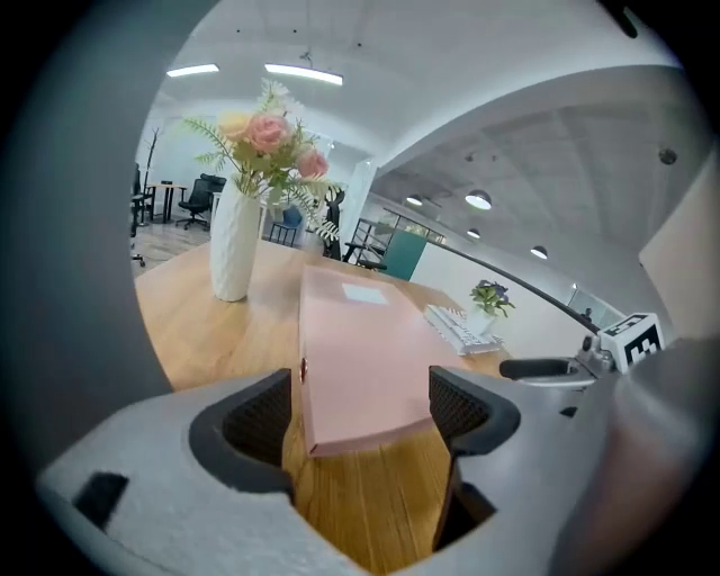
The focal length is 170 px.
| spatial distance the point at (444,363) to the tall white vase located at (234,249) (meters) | 0.35 |
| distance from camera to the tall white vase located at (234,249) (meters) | 0.21 |
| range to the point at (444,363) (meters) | 0.21 |
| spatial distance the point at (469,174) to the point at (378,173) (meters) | 2.38 |
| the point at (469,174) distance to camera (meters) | 3.42 |
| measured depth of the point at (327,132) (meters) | 2.68 |
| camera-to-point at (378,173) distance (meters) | 3.56 |
